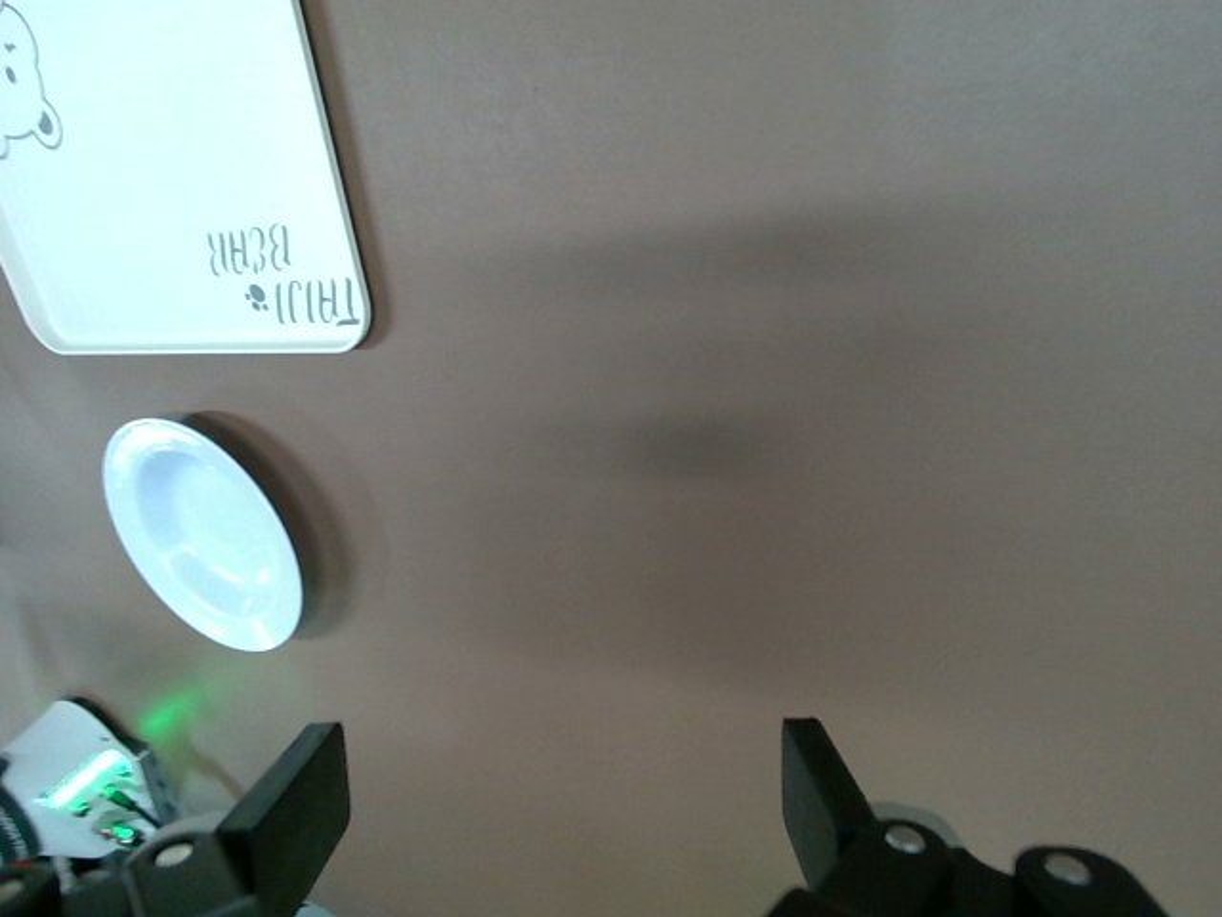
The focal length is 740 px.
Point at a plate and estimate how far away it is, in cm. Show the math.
Location: (199, 535)
Endpoints: (123, 428), (283, 642)
Span in pixels = √((283 − 123)² + (642 − 428)²) = 267 px
True span ≈ 21.7 cm
Distance = focal length × true span / span in pixels = 740 × 21.7 / 267 = 60.1 cm
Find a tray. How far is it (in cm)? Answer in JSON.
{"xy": [184, 170], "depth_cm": 50.2}
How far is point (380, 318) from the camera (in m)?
0.485
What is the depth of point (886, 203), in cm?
33.6
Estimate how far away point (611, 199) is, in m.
0.389
